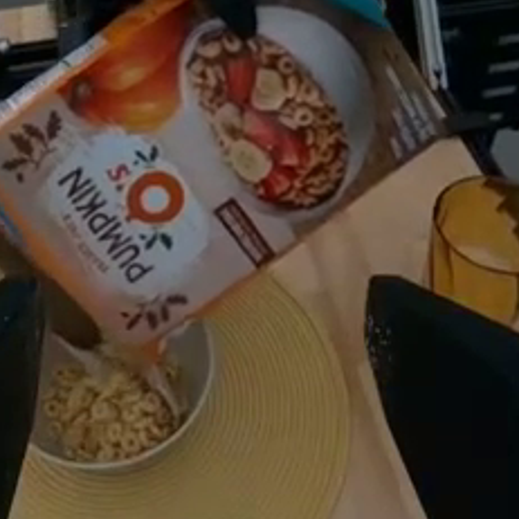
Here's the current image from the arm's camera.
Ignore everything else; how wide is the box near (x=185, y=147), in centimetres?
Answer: 20.1
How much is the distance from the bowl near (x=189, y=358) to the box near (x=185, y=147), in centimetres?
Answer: 18.6
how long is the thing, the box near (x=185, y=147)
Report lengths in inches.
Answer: 11.5
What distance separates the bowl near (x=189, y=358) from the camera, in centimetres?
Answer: 58.6
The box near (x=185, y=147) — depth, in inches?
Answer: 19.7
